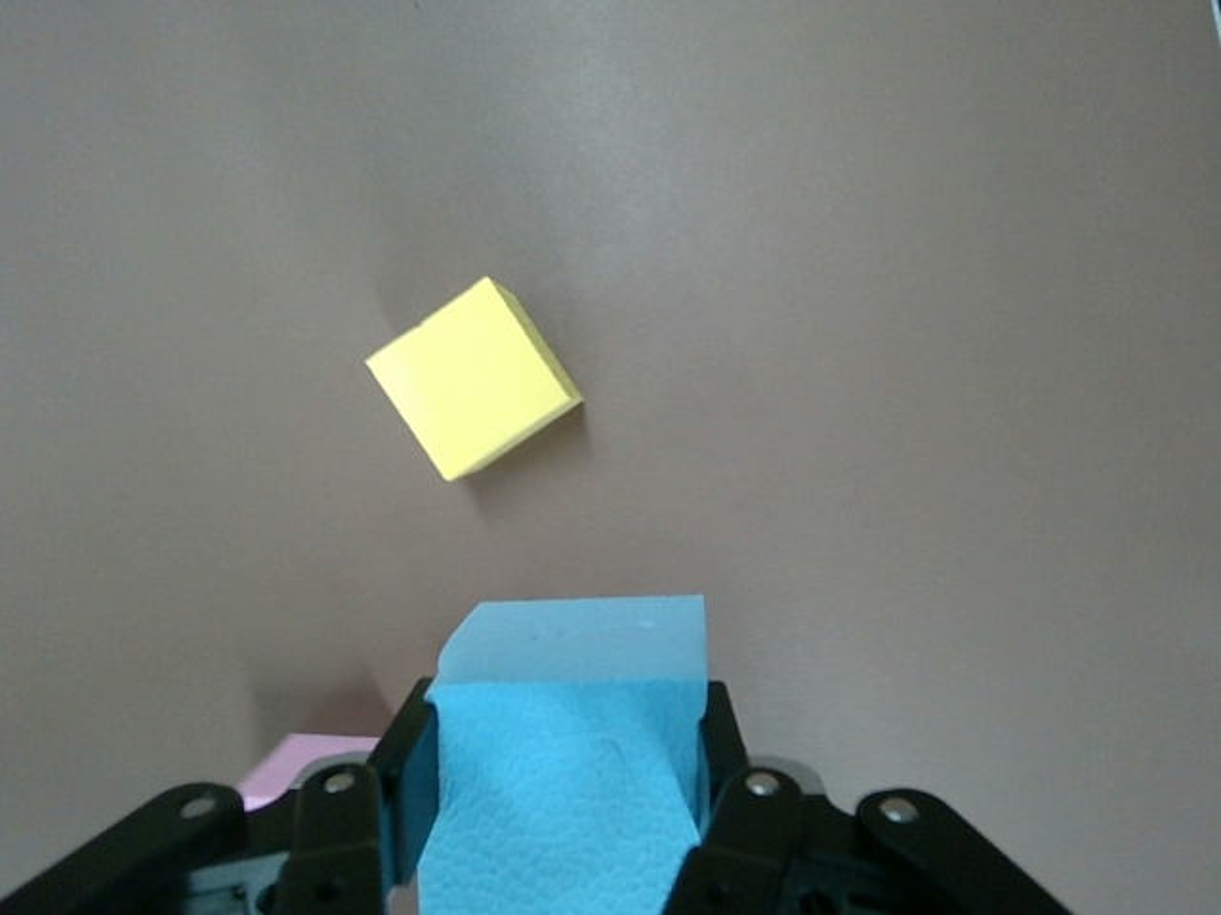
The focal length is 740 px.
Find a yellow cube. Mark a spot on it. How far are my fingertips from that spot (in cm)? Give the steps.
Where the fingertips would meet: at (570, 745), depth ≈ 16.4 cm
Yellow cube: at (472, 376), depth ≈ 30.3 cm
Ahead = object depth - fingertip depth = 30.3 - 16.4 = 13.9 cm
Right of the fingertips ≈ -4.9 cm
Down from the fingertips ≈ -9.9 cm
Distance = √(ahead² + right² + down²) = √(13.9² + (-4.9)² + (-9.9)²) = 17.8 cm
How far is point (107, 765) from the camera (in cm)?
39.0
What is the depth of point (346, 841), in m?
0.097
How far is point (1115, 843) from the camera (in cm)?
37.0
